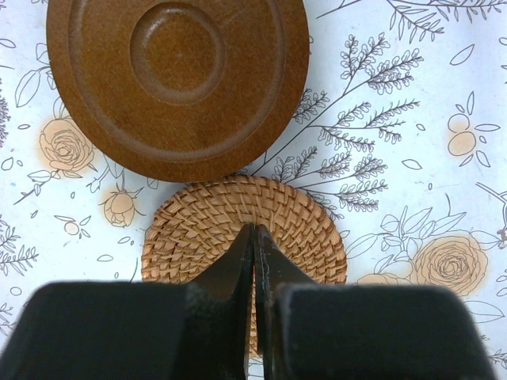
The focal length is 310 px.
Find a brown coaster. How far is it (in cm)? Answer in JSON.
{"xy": [185, 87], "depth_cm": 13.7}
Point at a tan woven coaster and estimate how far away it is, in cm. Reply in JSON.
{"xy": [196, 226], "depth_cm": 15.5}
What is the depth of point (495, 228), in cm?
15.5
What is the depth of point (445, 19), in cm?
13.1
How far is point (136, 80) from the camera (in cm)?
13.5
